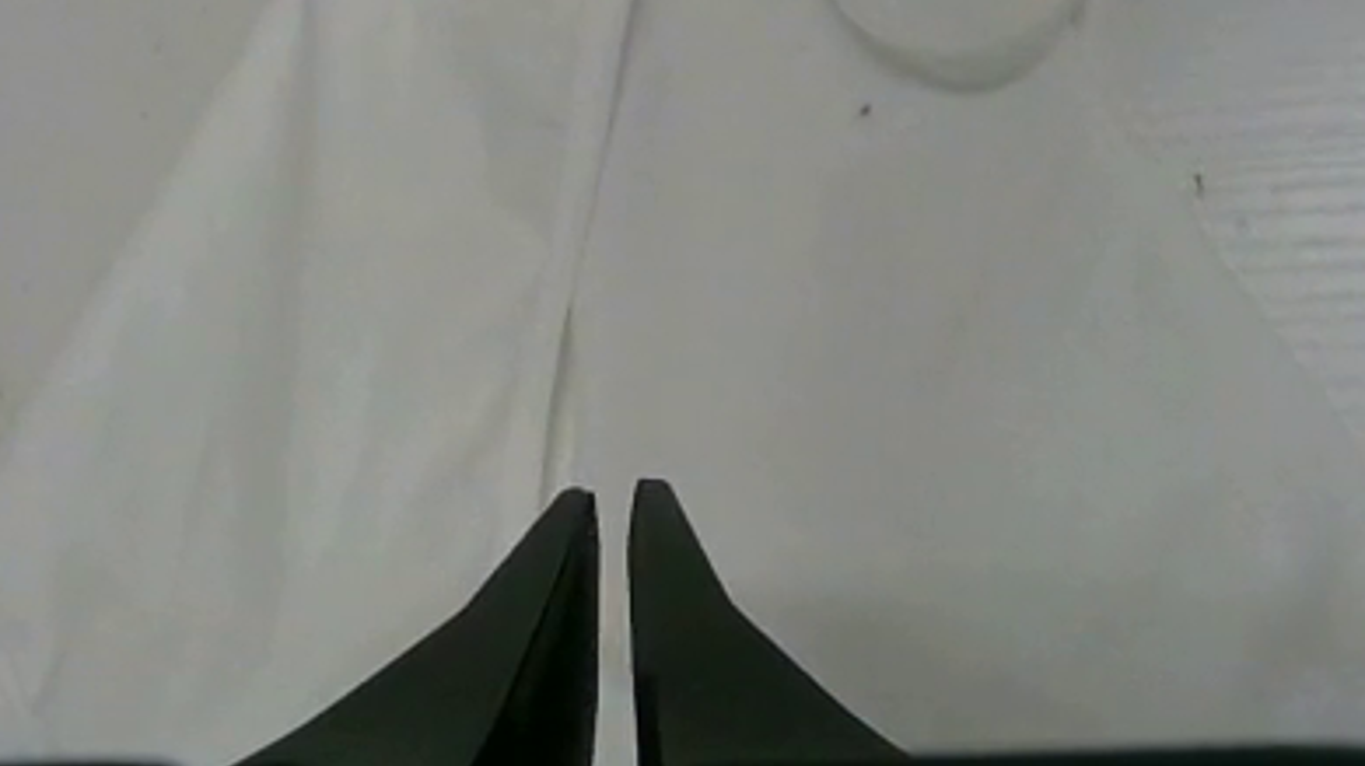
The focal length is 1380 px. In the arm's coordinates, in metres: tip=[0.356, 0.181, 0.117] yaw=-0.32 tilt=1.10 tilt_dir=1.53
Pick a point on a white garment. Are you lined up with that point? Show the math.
White garment: pixel (659, 134)
Spot straight below the gripper: (909, 528)
Error right in the picture ≈ -0.046 m
Error up in the picture ≈ 0.074 m
Picture right, in the arm's axes = (cos(yaw), sin(yaw)) = (cos(-0.32), sin(-0.32)) = (0.949, -0.315)
Picture up, in the arm's axes = (-sin(yaw), cos(yaw)) = (0.315, 0.949)
Move = error right × picture right + error up × picture up = -0.046 × (0.949, -0.315) + 0.074 × (0.315, 0.949) = (-0.020, 0.085) m
Goal = tip + move = (0.356, 0.181) + (-0.020, 0.085) = (0.336, 0.266) m
Distance to move = √((-0.020)² + 0.085²) = 0.087 m
Lined up (within 0.02 m)? 0.087 ≥ 0.02, so no
